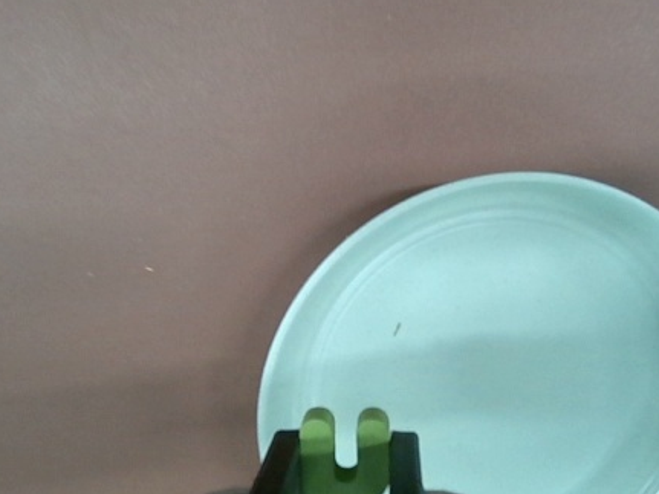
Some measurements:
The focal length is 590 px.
Estimate how far from the lens the spot at (519, 451) is. No need to be exact. Reply in plain English.
I'd estimate 25 centimeters.
Estimate how far from the lens the spot at (225, 279) is. No need to be exact. Reply in plain English.
I'd estimate 25 centimeters.
Estimate how far from the lens the spot at (292, 462) is. No need to be exact. Reply in plain English.
I'd estimate 14 centimeters.
Estimate how far from the lens the spot at (274, 361) is. No need to be exact. Reply in plain English.
I'd estimate 22 centimeters.
